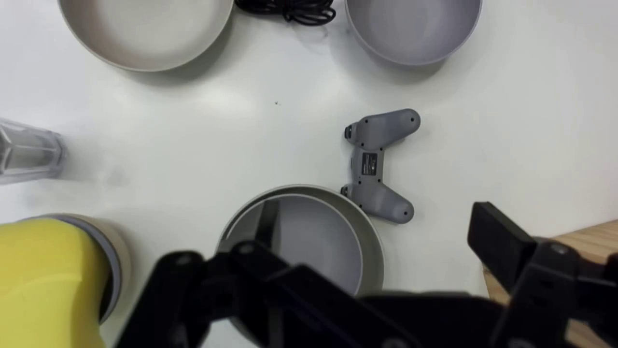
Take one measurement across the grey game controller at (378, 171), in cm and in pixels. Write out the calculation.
Actual size ~ 13.3 cm
Endpoints: (376, 215), (383, 113)
Apparent size = sqrt((383 - 376)**2 + (215 - 113)**2) = 102 px
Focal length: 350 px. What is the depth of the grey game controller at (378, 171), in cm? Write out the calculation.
Depth = focal length * actual size / apparent size = 350 * 13.3 / 102 = 45.6 cm
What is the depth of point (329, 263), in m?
0.485
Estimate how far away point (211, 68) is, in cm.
48.9
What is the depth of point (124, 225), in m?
0.487
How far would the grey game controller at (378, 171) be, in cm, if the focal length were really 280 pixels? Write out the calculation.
Depth = focal length * actual size / apparent size = 280 * 13.3 / 102 = 36.5 cm
